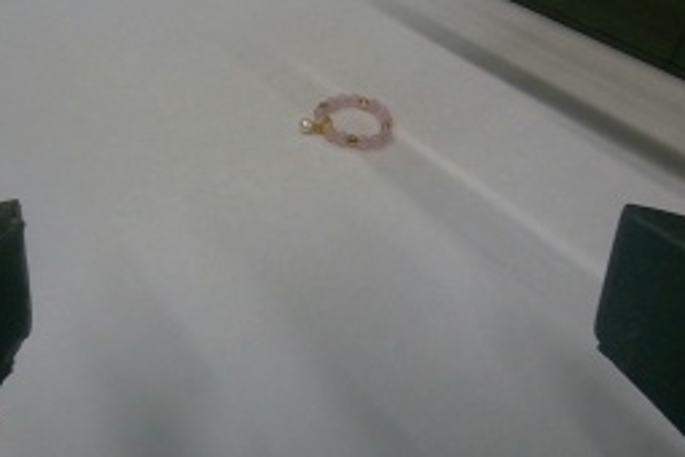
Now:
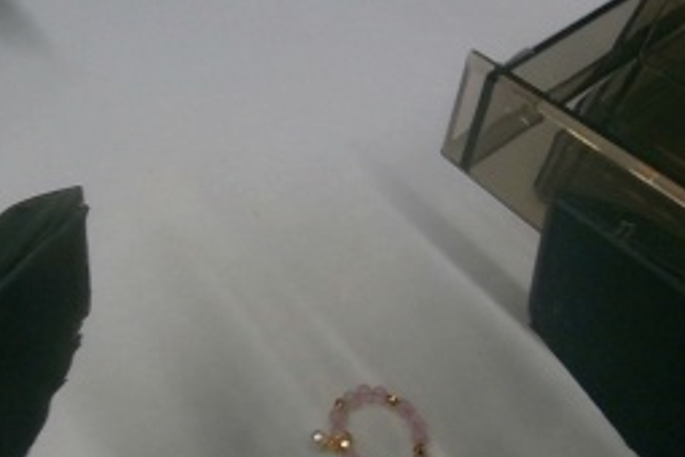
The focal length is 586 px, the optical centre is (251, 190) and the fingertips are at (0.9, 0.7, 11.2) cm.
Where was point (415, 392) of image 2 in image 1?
[382, 98]
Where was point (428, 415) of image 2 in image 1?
[392, 110]
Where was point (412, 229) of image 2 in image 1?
[384, 16]
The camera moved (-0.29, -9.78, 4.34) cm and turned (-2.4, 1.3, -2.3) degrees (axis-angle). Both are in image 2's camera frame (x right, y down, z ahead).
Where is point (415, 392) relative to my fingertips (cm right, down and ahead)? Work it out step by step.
Match in image 1: (382, 98)
Lens distortion: small
Without the rotation = (382, 98) rotated by (2.4, -1.3, 2.3) degrees = (373, 78)
Shift in y = 78 - 392 = -314 px
Pixels from centre = 78 - 190 = -112 px
Depth = (focal length · move down - pixels from centre · move ahead) / shift = (586 · (-9.78) - (-112) · 4.34) / (-314) = (-5731.08 - (-486.08)) / (-314) = -5245 / (-314) = 16.7 cm
Right of the camera = (x - centre x) · depth / focal length = (415 - 251) · 16.7 / 586 = 4.7 cm
Down from the camera = (y - centre y) · depth / focal length = (392 - 190) · 16.7 / 586 = 5.8 cm
From the fingertips = (right, down, depth) - fingertips = (4.7, 5.8, 16.7) - (0.9, 0.7, 11.2) = (3.8, 5.1, 5.5) cm
Between the fingers? no
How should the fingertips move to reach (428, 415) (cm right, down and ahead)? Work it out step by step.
Match in image 1: (392, 110)
Lens distortion: small
Without the rotation = (392, 110) rotated by (2.4, -1.3, 2.3) degrees = (382, 91)
Shift in y = 91 - 415 = -324 px
Pixels from centre = 91 - 190 = -99 px
Depth = (focal length · move down - pixels from centre · move ahead) / shift = (586 · (-9.78) - (-99) · 4.34) / (-324) = (-5731.08 - (-429.66)) / (-324) = -5301.42 / (-324) = 16.4 cm
Right of the camera = (x - centre x) · depth / focal length = (428 - 251) · 16.4 / 586 = 5.0 cm
Down from the camera = (y - centre y) · depth / focal length = (415 - 190) · 16.4 / 586 = 6.3 cm
From the fingertips = (right, down, depth) - fingertips = (5.0, 6.3, 16.4) - (0.9, 0.7, 11.2) = (4.1, 5.6, 5.2) cm
Between the fingers? no
